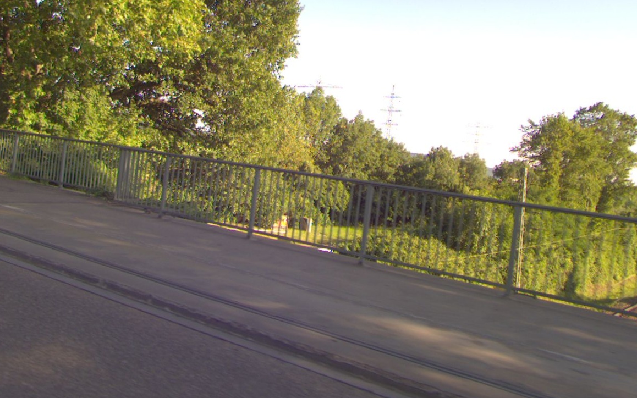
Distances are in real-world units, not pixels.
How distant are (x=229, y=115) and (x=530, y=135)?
1490 inches

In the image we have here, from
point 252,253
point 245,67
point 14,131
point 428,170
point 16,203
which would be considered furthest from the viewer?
point 428,170

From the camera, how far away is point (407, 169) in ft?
229

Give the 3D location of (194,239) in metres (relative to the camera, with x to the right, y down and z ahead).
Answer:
(-1.97, 0.62, 8.62)

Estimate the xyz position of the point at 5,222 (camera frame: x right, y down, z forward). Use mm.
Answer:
(-4725, 346, 8102)

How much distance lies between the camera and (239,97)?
2522 centimetres

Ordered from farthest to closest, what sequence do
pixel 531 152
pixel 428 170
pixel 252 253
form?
1. pixel 428 170
2. pixel 531 152
3. pixel 252 253

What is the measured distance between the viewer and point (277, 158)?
5064 cm

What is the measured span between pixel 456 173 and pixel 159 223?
242 ft

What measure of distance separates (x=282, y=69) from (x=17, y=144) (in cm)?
1765

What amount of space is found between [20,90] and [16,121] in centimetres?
171

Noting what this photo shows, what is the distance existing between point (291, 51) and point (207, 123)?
6.16 m

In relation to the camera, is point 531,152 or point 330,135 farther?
point 330,135

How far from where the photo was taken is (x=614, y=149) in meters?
61.5

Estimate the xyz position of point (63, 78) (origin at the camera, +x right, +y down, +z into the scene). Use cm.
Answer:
(-932, -423, 1937)

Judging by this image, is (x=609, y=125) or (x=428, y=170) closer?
(x=609, y=125)

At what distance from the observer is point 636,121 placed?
60.9m

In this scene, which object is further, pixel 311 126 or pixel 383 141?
pixel 383 141

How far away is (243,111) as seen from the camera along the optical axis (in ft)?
80.2

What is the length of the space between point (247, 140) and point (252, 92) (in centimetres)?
221

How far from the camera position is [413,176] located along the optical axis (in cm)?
6774

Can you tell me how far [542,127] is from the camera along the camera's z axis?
53.6m

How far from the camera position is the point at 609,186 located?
6331cm
